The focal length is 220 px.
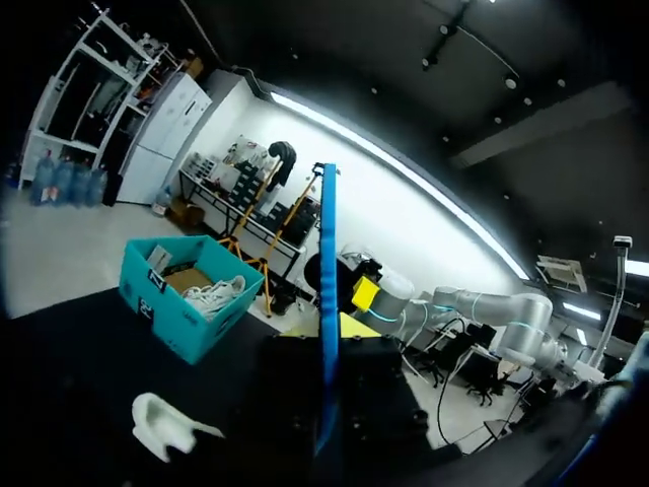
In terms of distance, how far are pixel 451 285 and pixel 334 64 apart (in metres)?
4.218

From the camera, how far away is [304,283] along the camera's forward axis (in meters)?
3.248

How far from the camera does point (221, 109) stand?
9.024 ft

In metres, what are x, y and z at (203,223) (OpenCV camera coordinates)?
(-2.203, -0.260, 3.266)

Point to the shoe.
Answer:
(163, 427)

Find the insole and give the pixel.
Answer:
[327,285]

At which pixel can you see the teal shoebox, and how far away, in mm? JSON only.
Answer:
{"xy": [177, 309], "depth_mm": 334}

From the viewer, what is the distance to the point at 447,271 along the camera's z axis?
328.7 centimetres

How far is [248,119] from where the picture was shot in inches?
127.01

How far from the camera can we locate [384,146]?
9.420 ft

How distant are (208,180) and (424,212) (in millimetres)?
3488

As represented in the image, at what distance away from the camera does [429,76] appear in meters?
1.887

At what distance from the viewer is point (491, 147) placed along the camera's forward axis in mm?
1927

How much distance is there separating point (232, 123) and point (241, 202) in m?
1.775

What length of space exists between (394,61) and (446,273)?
11.179 ft

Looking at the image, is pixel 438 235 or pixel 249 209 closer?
pixel 249 209

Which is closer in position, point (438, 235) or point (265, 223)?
point (265, 223)

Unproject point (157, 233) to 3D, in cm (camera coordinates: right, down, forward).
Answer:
(-219.5, -6.0, 207.9)

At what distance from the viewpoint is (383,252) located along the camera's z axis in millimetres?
3235

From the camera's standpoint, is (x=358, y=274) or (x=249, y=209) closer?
(x=358, y=274)
